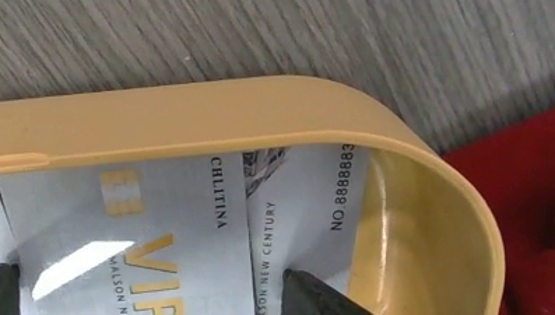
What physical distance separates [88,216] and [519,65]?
0.104m

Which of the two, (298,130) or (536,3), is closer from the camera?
(298,130)

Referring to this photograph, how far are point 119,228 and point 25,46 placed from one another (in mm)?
47

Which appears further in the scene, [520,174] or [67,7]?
[520,174]

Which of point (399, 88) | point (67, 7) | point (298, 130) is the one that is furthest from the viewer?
point (399, 88)

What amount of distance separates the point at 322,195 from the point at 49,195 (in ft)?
0.203

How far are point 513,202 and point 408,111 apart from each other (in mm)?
33

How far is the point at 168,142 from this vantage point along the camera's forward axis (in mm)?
101

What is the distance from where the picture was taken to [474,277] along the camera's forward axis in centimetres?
12.6

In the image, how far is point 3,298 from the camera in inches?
4.84

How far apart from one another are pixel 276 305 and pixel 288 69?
58 mm

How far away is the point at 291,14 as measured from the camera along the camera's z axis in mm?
139

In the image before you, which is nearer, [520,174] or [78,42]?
[78,42]

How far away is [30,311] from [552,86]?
0.136 metres

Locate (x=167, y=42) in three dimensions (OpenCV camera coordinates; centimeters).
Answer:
(-2.5, -2.6, 13.7)

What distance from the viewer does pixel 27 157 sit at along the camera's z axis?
0.320ft

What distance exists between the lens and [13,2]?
127mm

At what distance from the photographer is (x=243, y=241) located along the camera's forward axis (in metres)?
0.141

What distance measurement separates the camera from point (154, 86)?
0.460ft

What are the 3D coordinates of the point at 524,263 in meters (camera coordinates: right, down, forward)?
(0.050, 0.023, 0.136)

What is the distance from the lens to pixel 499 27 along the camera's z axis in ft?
0.487

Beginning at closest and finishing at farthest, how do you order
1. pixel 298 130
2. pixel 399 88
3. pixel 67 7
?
pixel 298 130 < pixel 67 7 < pixel 399 88

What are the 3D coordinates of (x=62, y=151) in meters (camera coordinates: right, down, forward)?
(-0.037, -0.001, 0.099)
